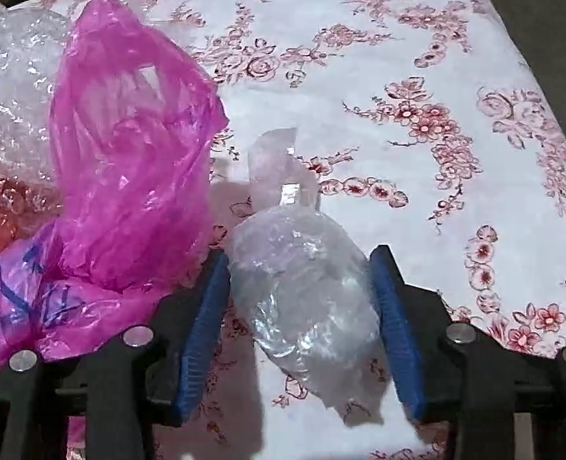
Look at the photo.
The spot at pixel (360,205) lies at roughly 14.2cm from the camera.
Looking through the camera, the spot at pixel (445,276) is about 12.5cm away.
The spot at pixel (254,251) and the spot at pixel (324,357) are 3.6cm apart.
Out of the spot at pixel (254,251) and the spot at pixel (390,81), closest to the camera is the spot at pixel (254,251).
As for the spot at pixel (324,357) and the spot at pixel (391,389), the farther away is the spot at pixel (391,389).
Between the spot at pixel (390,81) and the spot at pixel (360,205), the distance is 6.8cm.
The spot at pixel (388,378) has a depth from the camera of 11.2cm.
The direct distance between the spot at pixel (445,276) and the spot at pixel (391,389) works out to 4.1cm.
